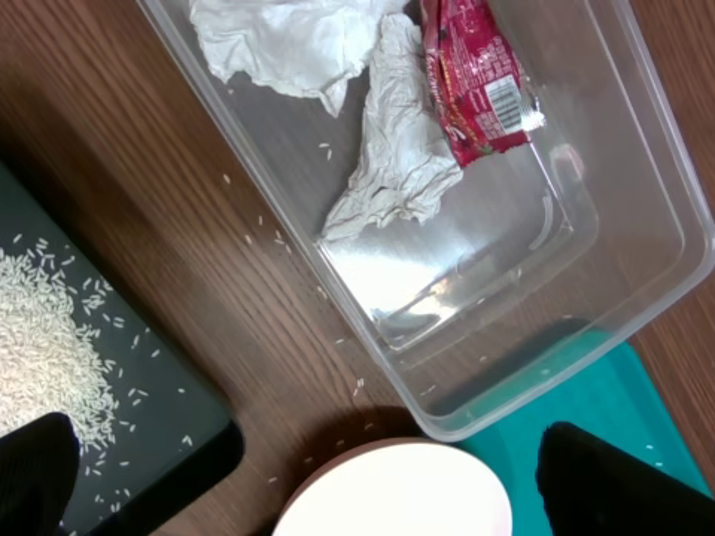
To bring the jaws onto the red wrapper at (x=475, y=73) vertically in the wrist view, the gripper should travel 5.1 centimetres up.
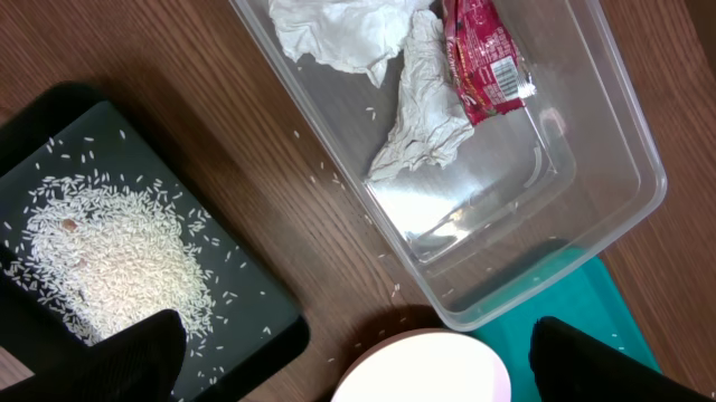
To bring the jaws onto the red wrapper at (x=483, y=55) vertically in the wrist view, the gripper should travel 5.1 centimetres up.
